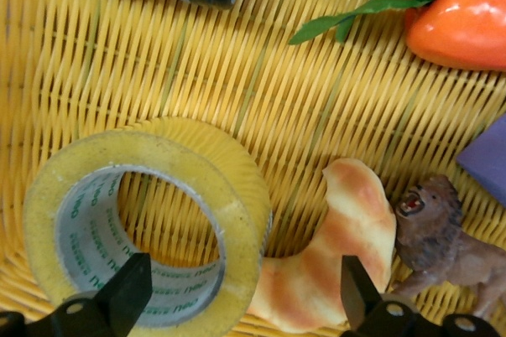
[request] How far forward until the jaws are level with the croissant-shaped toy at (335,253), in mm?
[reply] about 14 millimeters
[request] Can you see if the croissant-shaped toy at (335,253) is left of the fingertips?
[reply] no
